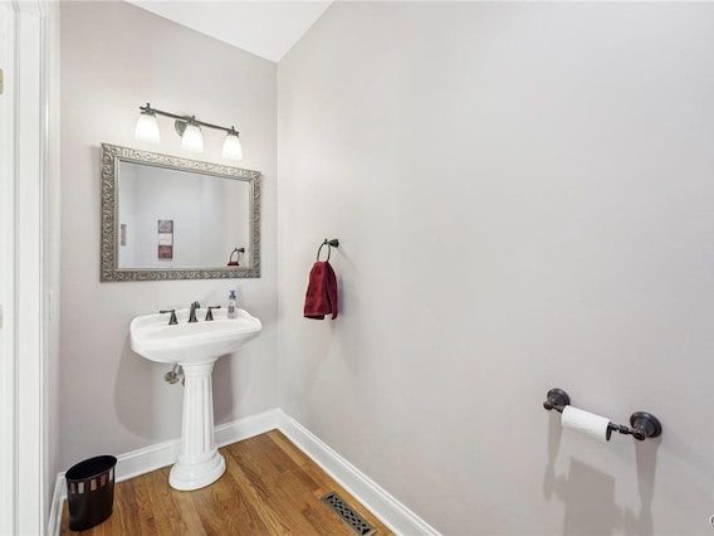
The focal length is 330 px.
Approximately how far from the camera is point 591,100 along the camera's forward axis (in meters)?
0.94

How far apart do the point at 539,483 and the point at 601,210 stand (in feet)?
2.82

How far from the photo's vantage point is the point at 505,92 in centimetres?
113

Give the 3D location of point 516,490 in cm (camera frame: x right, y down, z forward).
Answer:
(53, 74, 112)

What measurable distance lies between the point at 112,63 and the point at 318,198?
1328 millimetres

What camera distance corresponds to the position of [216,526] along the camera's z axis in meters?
1.54

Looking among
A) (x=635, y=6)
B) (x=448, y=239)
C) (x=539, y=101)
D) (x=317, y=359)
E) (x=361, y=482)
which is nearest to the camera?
(x=635, y=6)

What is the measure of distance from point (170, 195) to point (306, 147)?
0.87 metres

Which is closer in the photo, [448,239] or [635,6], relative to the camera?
[635,6]

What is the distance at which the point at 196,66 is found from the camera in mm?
2078

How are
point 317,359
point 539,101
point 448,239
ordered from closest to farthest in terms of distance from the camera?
point 539,101, point 448,239, point 317,359

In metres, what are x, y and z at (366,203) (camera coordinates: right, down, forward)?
(0.05, -0.32, 1.66)

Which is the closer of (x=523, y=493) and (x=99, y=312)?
(x=523, y=493)

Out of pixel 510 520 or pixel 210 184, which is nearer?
pixel 510 520

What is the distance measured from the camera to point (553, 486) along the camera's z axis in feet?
3.40

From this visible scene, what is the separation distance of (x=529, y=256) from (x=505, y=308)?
0.20 m

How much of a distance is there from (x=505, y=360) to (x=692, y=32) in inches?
38.4

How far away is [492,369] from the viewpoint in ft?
3.90

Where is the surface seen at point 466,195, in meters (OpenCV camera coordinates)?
(0.41, -0.27, 1.24)

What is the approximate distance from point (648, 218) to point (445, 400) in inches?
35.4

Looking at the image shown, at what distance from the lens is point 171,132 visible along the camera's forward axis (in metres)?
1.99

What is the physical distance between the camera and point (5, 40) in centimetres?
112

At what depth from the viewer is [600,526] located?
94 cm
